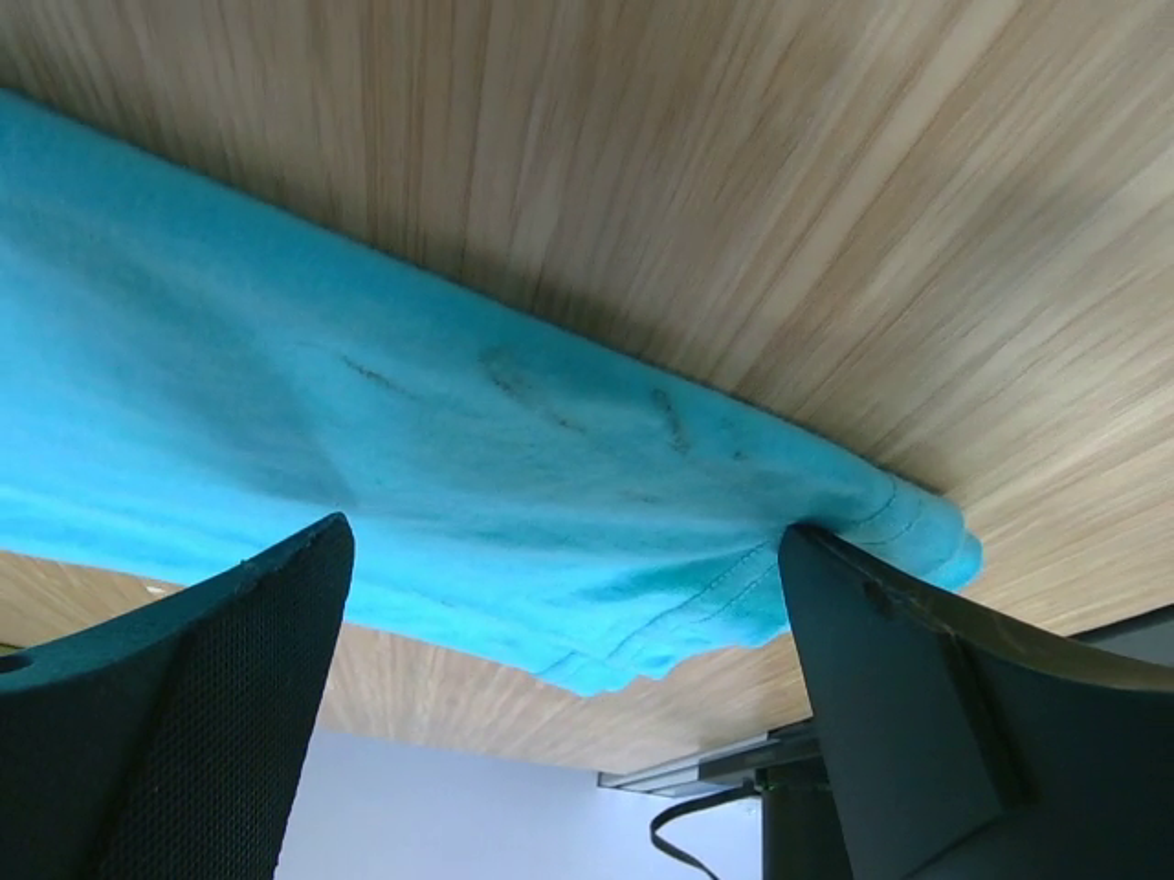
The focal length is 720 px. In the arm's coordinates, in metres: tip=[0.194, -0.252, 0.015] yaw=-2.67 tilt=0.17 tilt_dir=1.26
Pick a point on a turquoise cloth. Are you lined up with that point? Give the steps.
Turquoise cloth: at (226, 374)
Where the gripper would land: (572, 532)
Gap right in the picture ≈ -0.052 m
Gap up in the picture ≈ 0.049 m
Picture right, in the arm's axes = (cos(yaw), sin(yaw)) = (cos(-2.67), sin(-2.67)) = (-0.891, -0.454)
Picture up, in the arm's axes = (-sin(yaw), cos(yaw)) = (0.454, -0.891)
Move = gap right × picture right + gap up × picture up = -0.052 × (-0.891, -0.454) + 0.049 × (0.454, -0.891) = (0.069, -0.020) m
Target = tip + move = (0.194, -0.252) + (0.069, -0.020) = (0.263, -0.272) m
Length of the move = √(0.069² + (-0.020)²) = 0.072 m
Lined up (within 0.02 m)? 0.072 ≥ 0.02, so no
